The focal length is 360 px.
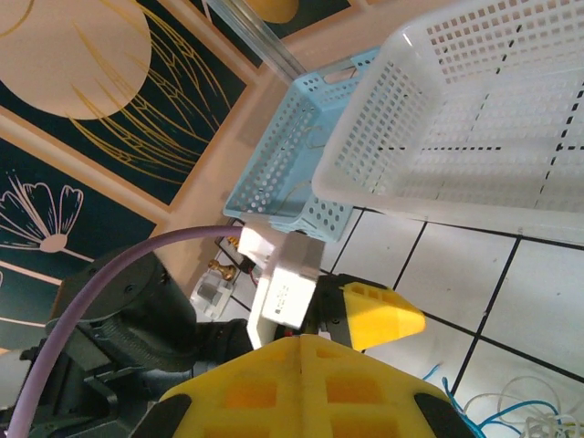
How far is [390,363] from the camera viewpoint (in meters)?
0.358

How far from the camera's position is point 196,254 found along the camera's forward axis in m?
0.769

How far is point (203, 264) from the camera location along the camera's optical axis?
778mm

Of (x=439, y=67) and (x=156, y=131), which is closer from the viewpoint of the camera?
(x=439, y=67)

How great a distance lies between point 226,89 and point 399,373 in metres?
0.765

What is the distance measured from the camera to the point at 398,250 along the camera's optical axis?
16.47 inches

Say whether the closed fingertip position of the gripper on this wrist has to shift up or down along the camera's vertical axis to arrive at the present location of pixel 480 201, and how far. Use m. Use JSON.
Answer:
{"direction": "up", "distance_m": 0.057}

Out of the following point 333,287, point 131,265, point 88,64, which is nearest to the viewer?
point 131,265

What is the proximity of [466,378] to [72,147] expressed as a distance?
667 mm

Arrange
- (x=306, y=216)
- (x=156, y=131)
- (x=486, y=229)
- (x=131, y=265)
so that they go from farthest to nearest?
(x=156, y=131) → (x=306, y=216) → (x=486, y=229) → (x=131, y=265)

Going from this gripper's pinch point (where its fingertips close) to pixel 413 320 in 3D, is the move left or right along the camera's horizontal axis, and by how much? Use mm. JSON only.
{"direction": "right", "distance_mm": 85}

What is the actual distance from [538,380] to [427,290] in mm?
120

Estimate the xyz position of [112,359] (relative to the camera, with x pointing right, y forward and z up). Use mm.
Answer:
(-108, 215, -82)

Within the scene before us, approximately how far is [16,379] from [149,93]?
55.6cm

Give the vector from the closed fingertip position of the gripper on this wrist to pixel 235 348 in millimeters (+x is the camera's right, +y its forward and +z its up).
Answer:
(-39, 147, -49)

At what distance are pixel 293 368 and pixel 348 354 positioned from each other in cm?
1.3

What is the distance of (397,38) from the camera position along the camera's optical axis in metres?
0.452

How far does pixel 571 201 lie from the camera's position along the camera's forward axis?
1.025 feet

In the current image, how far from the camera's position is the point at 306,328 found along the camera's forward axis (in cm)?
23.1

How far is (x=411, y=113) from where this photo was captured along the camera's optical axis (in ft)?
1.561

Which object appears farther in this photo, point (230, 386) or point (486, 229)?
point (486, 229)

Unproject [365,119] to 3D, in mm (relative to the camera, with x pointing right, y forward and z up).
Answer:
(91, 444, 127)

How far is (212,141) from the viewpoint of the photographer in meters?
0.753

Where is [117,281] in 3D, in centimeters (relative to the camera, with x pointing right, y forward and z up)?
(-10.1, 20.8, -3.4)

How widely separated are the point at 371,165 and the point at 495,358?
250 millimetres

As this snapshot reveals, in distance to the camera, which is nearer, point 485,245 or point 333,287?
point 333,287

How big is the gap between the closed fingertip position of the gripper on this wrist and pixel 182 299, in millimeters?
158
